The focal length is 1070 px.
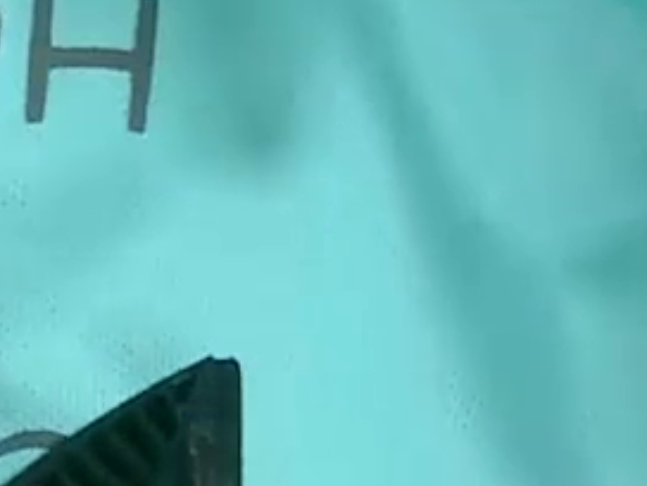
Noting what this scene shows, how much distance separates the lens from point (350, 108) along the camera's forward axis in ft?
0.496

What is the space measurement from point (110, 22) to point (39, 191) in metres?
0.029

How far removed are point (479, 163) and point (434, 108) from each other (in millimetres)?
11

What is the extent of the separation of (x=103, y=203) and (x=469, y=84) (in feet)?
0.188

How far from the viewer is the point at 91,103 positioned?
0.154 metres

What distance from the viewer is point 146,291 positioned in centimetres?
16.7

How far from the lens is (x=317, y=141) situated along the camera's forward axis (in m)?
0.154

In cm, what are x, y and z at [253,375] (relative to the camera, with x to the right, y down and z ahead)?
(-1.1, 2.1, 17.3)

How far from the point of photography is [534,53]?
0.147 metres

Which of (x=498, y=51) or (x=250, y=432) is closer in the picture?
(x=498, y=51)

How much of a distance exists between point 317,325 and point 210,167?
0.031 metres

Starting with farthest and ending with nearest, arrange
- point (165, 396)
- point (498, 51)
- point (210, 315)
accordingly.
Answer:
1. point (210, 315)
2. point (498, 51)
3. point (165, 396)

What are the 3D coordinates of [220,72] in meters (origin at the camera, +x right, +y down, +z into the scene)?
(-0.015, -0.024, 0.151)

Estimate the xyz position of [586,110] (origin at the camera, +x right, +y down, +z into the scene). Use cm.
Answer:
(3.7, -1.9, 15.1)

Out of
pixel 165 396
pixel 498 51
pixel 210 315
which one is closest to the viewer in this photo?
pixel 165 396

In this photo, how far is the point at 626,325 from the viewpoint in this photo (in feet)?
0.550

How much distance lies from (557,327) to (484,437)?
2.3cm

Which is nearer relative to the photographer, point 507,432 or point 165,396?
point 165,396

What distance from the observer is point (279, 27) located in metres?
0.148

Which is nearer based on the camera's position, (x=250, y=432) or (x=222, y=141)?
(x=222, y=141)

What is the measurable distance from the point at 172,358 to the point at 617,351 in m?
0.071

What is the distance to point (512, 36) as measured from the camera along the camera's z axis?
146 millimetres

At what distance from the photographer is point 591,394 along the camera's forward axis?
17.3 centimetres
